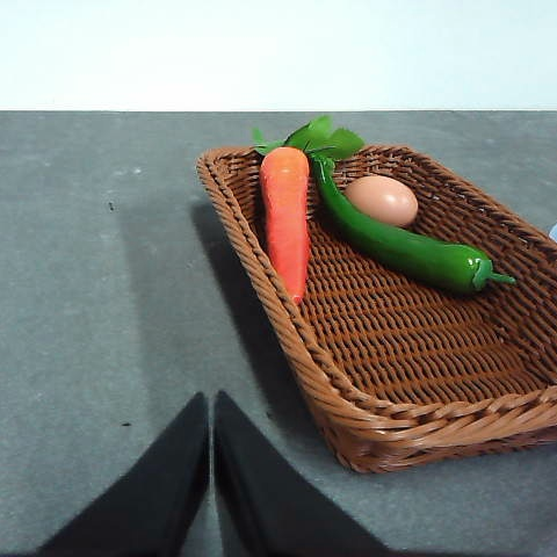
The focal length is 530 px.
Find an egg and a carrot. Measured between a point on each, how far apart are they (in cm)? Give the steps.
Egg: at (382, 197), depth ≈ 41.1 cm
Carrot: at (284, 168), depth ≈ 38.5 cm
Offset in the image plane ≈ 8.1 cm
Depth offset = 41.1 − 38.5 = 2.6 cm
Straight-line distance = √(offset in the image plane² + depth offset²) = √(8.1² + 2.6²) = 8.5 cm
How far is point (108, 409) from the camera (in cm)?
27.7
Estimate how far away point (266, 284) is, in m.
0.268
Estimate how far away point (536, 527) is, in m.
0.234
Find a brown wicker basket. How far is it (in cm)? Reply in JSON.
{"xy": [416, 374], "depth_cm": 29.6}
